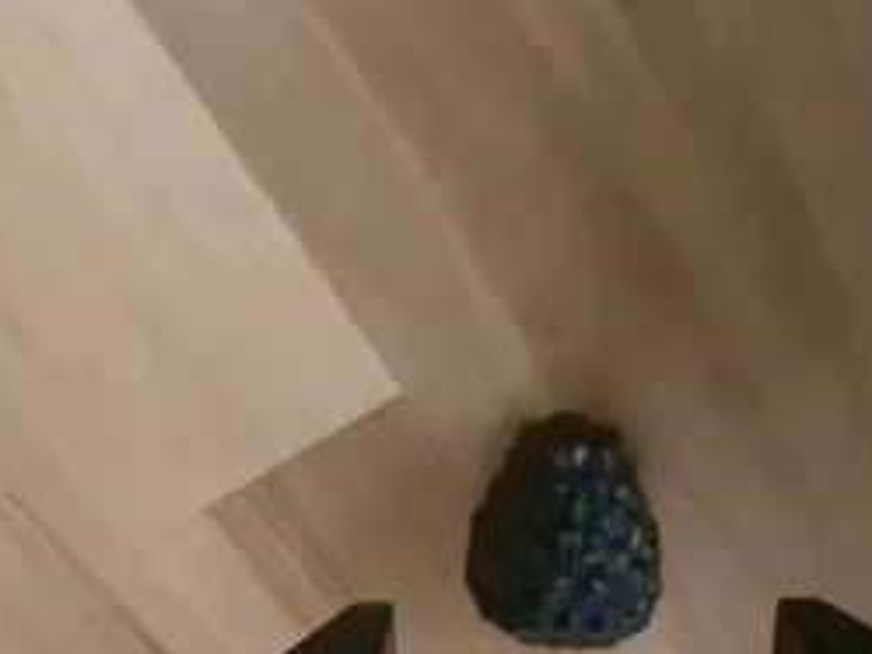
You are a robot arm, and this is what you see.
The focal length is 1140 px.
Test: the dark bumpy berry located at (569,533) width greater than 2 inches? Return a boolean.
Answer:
false
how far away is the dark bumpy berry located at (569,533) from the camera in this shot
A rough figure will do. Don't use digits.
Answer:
five inches
